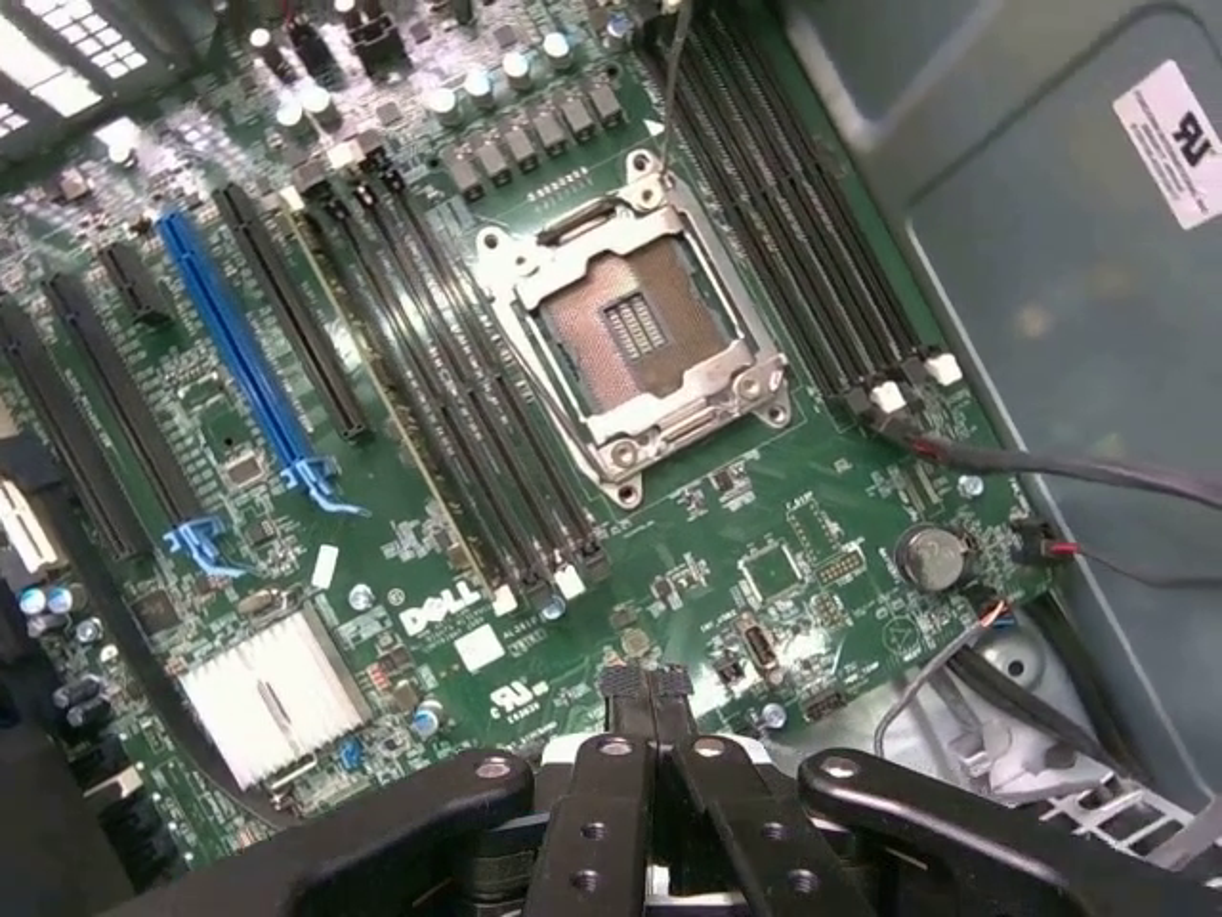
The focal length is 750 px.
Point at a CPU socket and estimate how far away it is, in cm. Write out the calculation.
Location: (631, 319)
Edges: (571, 212), (695, 440)
Span in pixels = sqrt((695 - 571)^2 + (440 - 212)^2) = 260 px
True span: about 8.4 cm
Distance from the camera = focal length * true span / span in pixels = 750 * 8.4 / 260 = 24.2 cm
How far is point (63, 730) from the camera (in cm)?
23.5
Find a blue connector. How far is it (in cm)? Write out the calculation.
Location: (308, 472)
Edges: (159, 220), (336, 513)
Span in pixels = sqrt((336 - 159)^2 + (513 - 220)^2) = 342 px
True span: about 10.9 cm
Distance from the camera = focal length * true span / span in pixels = 750 * 10.9 / 342 = 23.9 cm
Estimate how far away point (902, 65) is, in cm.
21.2
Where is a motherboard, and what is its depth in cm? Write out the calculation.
Location: (447, 373)
Edges: (63, 472), (918, 290)
Span in pixels = sqrt((918 - 63)^2 + (472 - 290)^2) = 874 px
True span: about 28.4 cm
Distance from the camera = focal length * true span / span in pixels = 750 * 28.4 / 874 = 24.4 cm
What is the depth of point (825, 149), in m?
0.25
